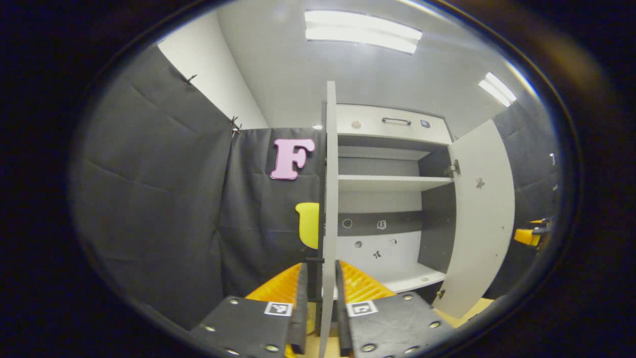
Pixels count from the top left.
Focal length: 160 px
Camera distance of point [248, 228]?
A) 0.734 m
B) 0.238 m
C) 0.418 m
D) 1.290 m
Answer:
A)
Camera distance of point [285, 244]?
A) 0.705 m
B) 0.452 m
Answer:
A)
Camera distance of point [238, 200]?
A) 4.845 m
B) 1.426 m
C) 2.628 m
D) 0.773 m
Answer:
D)
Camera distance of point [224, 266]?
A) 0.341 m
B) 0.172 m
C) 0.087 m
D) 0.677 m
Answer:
D)
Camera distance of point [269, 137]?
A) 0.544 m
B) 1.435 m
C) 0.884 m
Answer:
C)
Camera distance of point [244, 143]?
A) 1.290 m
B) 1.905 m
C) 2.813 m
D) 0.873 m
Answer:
D)
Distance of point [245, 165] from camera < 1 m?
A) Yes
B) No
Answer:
A)
